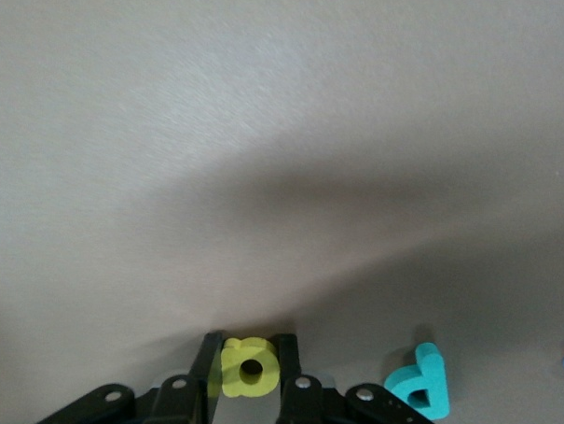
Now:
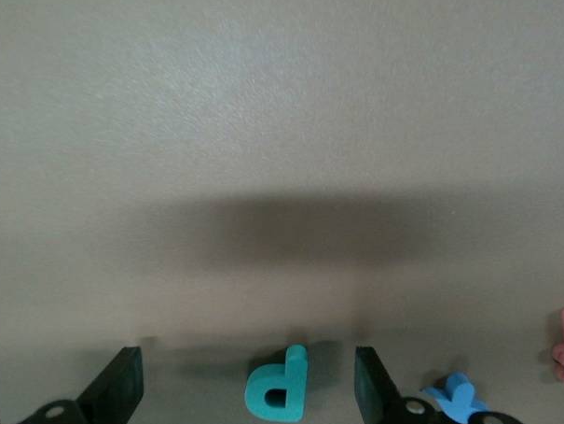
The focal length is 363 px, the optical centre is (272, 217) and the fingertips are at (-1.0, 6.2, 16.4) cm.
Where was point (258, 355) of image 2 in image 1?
[389, 360]
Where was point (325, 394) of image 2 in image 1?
[466, 384]
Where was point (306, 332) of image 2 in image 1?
[430, 329]
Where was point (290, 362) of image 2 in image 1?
[424, 362]
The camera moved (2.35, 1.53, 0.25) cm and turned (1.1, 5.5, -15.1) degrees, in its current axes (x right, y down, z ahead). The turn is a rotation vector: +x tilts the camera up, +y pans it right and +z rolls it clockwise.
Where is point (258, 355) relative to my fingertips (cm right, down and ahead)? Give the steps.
Match in image 1: (389, 360)
Lens distortion: small
Without the rotation = (389, 360) rotated by (-1.1, -5.5, 15.1) degrees = (312, 386)
Disparity in x = 312 - 258 = 54 px
Pixels from centre = 312 - 272 = 40 px
Depth = (focal length × move right - pixels from centre × move ahead) / disparity = (363 × 2.35 - 40 × 0.25) / 54 = (853.05 - 10) / 54 = 843.05 / 54 = 15.6 cm
Right of the camera = (x - centre x) × depth / focal length = (258 - 272) × 15.6 / 363 = -0.6 cm
Down from the camera = (y - centre y) × depth / focal length = (355 - 217) × 15.6 / 363 = 5.9 cm
Offset = (right, down, depth) - fingertips = (-0.6, 5.9, 15.6) - (-1.0, 6.2, 16.4) = (0.4, -0.3, -0.8) cm
If I closed now, would that point be between the fingertips? yes
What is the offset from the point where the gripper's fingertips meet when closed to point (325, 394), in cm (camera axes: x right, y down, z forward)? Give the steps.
Match in image 1: (466, 384)
Lens distortion: small
Without the rotation = (466, 384) rotated by (-1.1, -5.5, 15.1) degrees = (377, 425)
Disparity in x = 377 - 325 = 52 px
Pixels from centre = 377 - 272 = 105 px
Depth = (focal length × move right - pixels from centre × move ahead) / disparity = (363 × 2.35 - 105 × 0.25) / 52 = (853.05 - 26.25) / 52 = 826.8 / 52 = 15.9 cm
Right of the camera = (x - centre x) × depth / focal length = (325 - 272) × 15.9 / 363 = 2.3 cm
Down from the camera = (y - centre y) × depth / focal length = (394 - 217) × 15.9 / 363 = 7.8 cm
Offset = (right, down, depth) - fingertips = (2.3, 7.8, 15.9) - (-1.0, 6.2, 16.4) = (3.3, 1.6, -0.5) cm
If I closed now, would that point be between the fingertips? maybe
